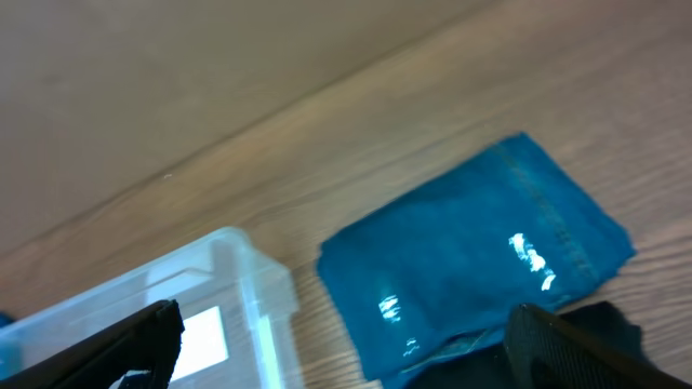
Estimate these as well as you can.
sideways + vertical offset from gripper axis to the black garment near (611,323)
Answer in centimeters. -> Right by 26.2 centimeters / down by 18.7 centimeters
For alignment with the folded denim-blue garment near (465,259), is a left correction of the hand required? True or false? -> False
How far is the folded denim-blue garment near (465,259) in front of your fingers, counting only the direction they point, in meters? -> 0.221 meters
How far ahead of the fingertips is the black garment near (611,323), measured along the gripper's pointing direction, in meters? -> 0.187 meters
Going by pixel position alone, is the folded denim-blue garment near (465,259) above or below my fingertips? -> Above
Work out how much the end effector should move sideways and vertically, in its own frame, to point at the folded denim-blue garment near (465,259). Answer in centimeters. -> Right by 12.1 centimeters / down by 13.6 centimeters
